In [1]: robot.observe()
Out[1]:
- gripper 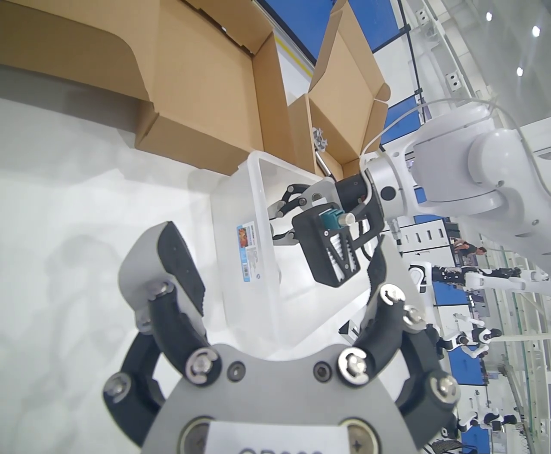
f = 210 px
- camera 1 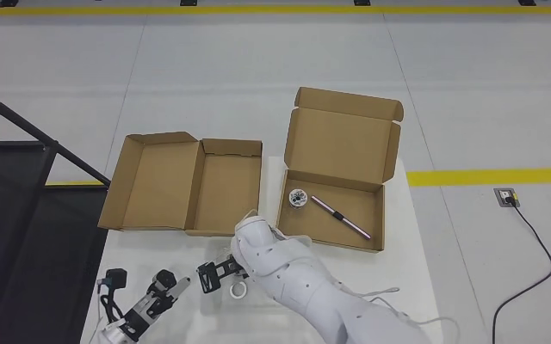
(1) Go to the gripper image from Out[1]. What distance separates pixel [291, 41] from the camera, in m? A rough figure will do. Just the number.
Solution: 2.3
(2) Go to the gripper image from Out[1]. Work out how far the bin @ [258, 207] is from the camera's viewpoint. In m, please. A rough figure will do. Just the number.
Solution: 0.2
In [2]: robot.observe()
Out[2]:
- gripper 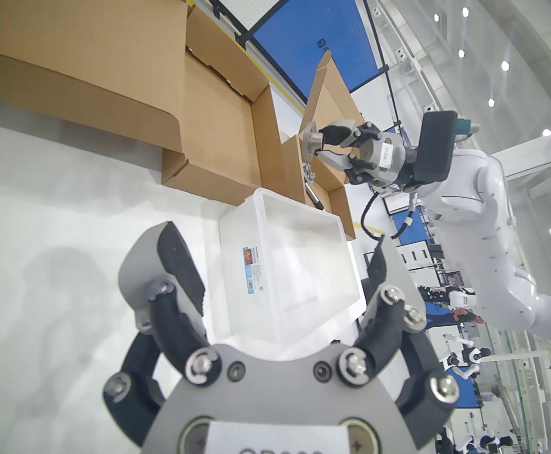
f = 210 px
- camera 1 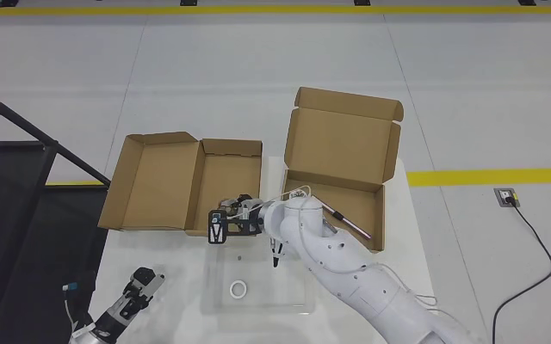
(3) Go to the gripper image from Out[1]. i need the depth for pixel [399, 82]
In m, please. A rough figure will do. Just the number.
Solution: 3.9
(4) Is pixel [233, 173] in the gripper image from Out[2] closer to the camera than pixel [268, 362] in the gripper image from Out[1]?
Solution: no
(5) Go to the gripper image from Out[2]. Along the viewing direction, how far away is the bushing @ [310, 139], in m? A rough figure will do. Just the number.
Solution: 0.3
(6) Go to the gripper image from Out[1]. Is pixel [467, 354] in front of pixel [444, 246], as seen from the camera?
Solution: no
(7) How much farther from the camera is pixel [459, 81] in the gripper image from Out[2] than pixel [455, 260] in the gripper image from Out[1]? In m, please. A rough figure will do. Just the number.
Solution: 1.1
